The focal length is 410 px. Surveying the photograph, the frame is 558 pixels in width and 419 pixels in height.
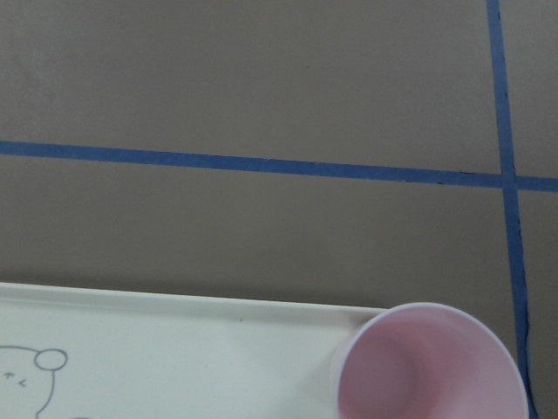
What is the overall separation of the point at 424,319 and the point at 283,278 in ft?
0.288

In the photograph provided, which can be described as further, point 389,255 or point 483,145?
point 483,145

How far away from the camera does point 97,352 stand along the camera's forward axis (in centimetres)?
24.0

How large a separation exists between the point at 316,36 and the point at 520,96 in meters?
0.154

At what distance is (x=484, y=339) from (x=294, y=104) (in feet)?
0.622

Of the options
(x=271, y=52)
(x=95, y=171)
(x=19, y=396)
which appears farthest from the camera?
(x=271, y=52)

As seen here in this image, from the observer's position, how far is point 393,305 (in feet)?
0.824

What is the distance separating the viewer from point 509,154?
28.0 cm

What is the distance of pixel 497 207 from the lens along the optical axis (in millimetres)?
269

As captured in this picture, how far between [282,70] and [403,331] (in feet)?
0.639

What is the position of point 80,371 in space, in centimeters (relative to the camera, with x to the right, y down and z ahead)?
(-11.6, 9.3, 23.7)

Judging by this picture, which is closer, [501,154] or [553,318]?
[553,318]

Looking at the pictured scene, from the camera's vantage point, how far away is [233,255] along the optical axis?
0.258 m

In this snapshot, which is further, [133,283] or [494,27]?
[494,27]

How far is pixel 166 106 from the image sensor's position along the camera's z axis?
0.938 feet

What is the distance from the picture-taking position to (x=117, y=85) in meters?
0.290

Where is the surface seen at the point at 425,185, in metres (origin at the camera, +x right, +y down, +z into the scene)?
(0.098, -0.018, 0.273)

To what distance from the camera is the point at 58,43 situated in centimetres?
29.9

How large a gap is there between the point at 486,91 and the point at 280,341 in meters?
0.228

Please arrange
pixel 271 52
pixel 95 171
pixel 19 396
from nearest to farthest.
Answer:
pixel 19 396, pixel 95 171, pixel 271 52

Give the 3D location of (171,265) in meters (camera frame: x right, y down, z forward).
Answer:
(-0.068, 0.034, 0.256)

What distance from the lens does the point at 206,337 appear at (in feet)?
0.796

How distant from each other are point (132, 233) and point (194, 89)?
0.363 feet
